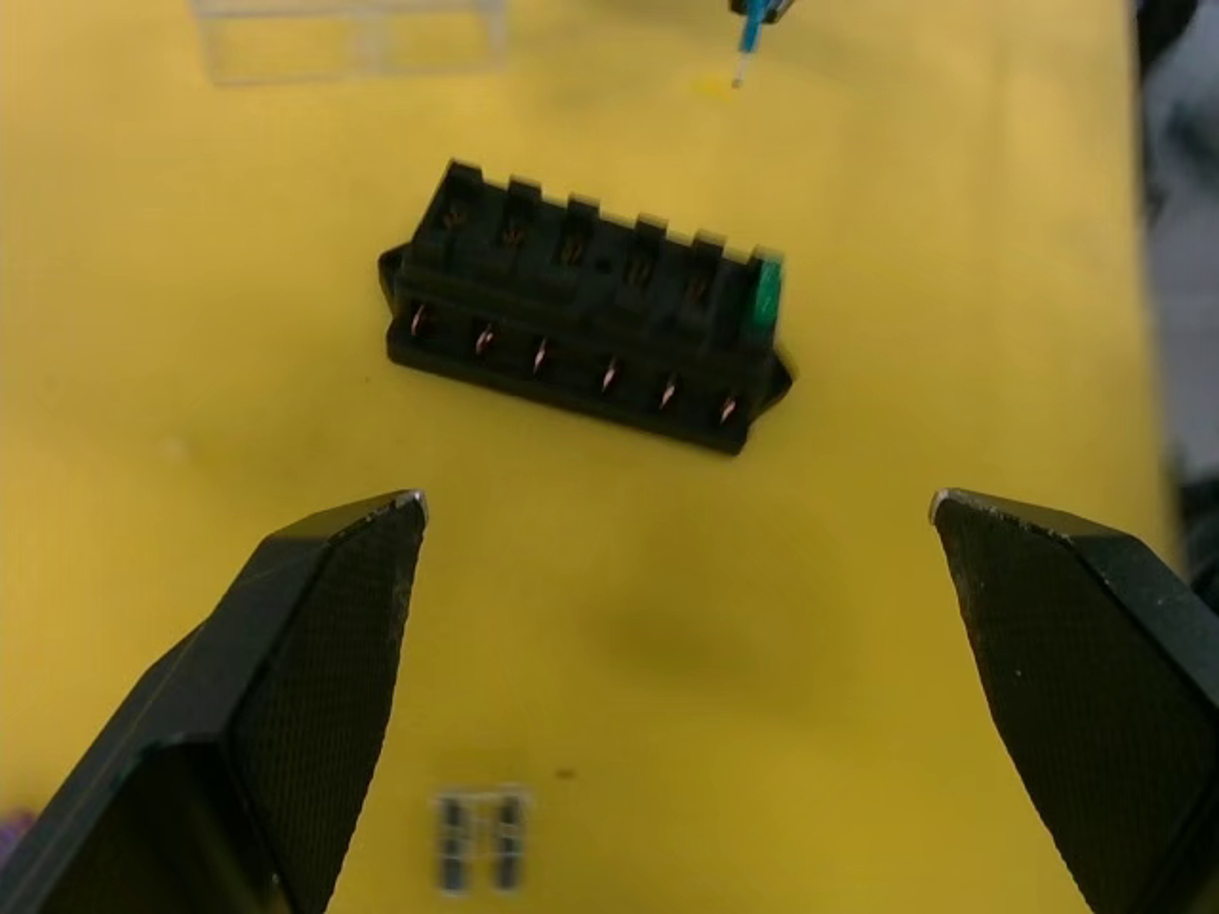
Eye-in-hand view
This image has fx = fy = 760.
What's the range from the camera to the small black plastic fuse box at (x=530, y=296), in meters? About 0.170 m from the camera.
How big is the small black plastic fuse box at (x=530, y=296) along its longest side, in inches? My estimate is 4.2 in.
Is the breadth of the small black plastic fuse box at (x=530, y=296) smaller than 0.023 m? no
